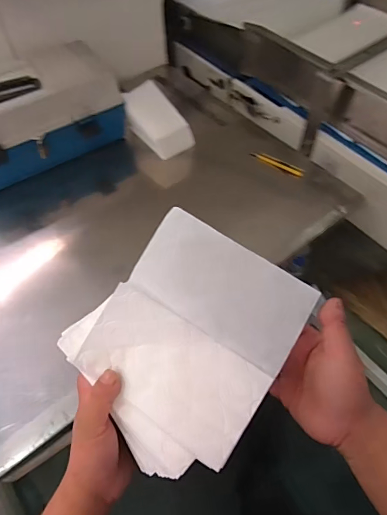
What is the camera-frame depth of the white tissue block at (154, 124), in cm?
88.9
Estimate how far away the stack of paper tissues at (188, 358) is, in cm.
33.1
